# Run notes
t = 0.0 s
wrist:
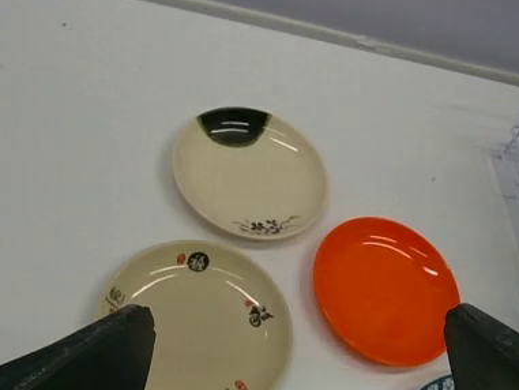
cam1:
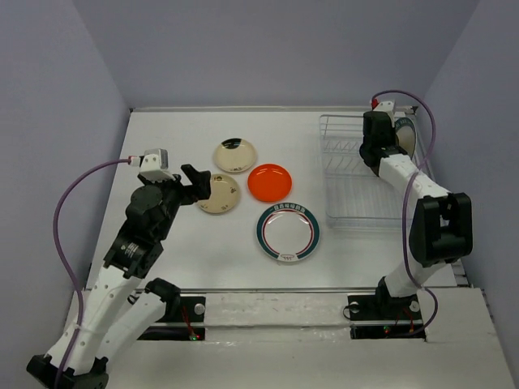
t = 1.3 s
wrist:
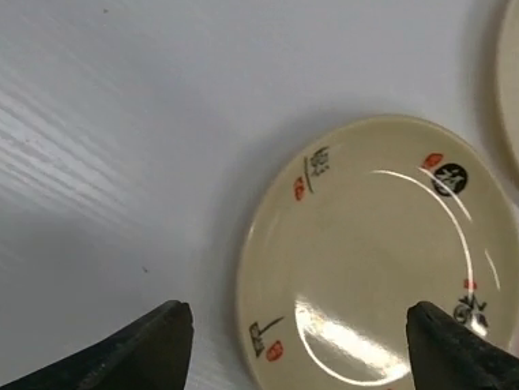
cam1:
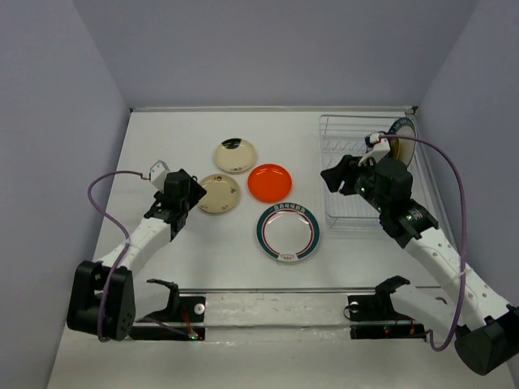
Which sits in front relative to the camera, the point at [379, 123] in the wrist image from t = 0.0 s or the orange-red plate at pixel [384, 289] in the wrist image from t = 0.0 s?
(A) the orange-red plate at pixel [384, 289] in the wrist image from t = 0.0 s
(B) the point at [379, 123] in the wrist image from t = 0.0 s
A
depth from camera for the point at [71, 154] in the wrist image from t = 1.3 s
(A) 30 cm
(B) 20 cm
B
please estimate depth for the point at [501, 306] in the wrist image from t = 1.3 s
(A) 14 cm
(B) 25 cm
B
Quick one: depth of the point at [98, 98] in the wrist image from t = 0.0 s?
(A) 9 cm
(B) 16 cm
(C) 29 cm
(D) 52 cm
D
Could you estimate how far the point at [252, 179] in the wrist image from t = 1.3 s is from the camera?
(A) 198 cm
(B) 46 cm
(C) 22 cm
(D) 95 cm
C
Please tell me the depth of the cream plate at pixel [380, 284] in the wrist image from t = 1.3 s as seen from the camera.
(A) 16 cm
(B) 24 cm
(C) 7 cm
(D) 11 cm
B
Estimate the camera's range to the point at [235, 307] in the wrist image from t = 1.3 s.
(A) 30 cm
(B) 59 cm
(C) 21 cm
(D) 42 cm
C
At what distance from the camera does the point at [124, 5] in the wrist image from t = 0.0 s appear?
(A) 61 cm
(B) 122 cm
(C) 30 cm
A
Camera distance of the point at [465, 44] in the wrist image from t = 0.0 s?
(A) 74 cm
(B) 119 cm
A
